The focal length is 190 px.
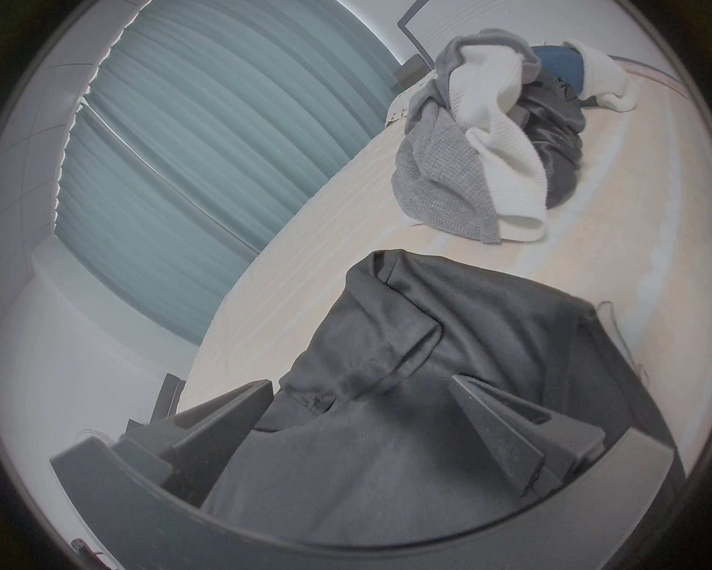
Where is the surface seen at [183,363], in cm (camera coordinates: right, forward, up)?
(-200.4, 167.4, -91.3)

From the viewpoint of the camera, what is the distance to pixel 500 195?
0.106 m

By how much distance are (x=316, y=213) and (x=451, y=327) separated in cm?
59.3

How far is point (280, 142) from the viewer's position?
1046mm

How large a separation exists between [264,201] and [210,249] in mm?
631

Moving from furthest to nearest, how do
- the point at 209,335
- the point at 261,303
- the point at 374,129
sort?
1. the point at 374,129
2. the point at 209,335
3. the point at 261,303

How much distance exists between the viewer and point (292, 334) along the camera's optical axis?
0.249m

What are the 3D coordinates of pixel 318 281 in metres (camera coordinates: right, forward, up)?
(-0.056, 0.288, 0.006)

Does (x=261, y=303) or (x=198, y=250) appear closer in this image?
(x=261, y=303)

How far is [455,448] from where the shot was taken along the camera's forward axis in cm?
7.0

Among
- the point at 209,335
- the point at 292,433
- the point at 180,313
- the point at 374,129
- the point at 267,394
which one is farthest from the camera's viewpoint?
the point at 180,313

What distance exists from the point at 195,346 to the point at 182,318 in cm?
47.6

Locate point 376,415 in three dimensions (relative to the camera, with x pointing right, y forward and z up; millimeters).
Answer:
(13, 106, -81)

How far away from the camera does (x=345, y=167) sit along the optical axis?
0.836 metres

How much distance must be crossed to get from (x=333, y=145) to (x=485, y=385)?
4.754ft

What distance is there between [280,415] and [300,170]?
139.5cm

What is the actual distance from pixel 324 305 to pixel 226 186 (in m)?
1.445

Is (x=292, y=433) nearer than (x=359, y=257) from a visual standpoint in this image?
Yes

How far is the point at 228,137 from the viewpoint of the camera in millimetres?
939

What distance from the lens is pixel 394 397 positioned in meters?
0.106

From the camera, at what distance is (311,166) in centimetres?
117.7

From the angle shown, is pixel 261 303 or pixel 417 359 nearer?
pixel 417 359

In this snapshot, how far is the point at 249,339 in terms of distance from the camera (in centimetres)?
35.9
